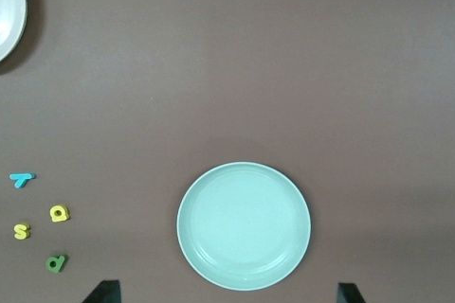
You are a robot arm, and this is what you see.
<question>Does the blue plate measure less than 6 inches from side to side? (yes/no)</question>
<answer>no</answer>
<question>How far from the camera would you say the blue plate is, in inches? No need to be exact.</question>
<answer>22 inches</answer>
